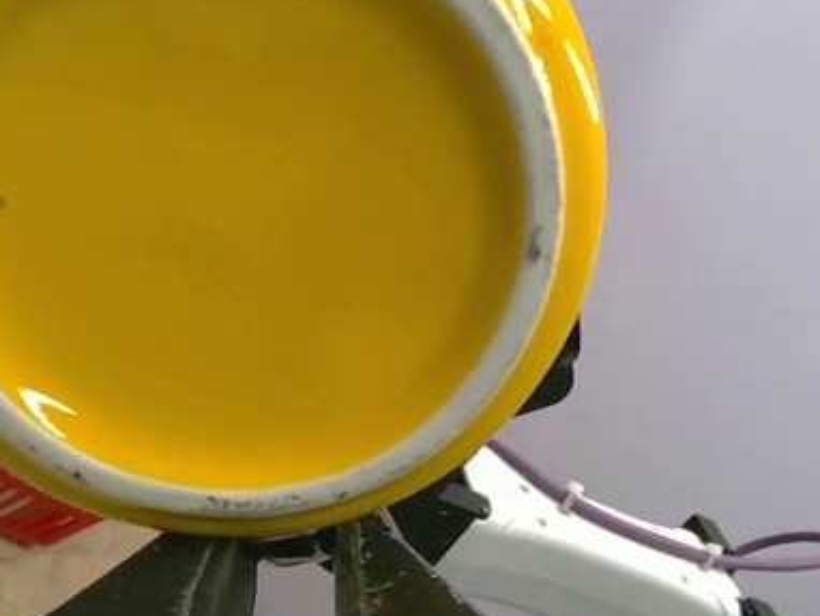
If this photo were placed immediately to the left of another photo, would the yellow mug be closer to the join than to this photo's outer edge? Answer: no
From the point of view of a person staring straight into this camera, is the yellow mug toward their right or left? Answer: right
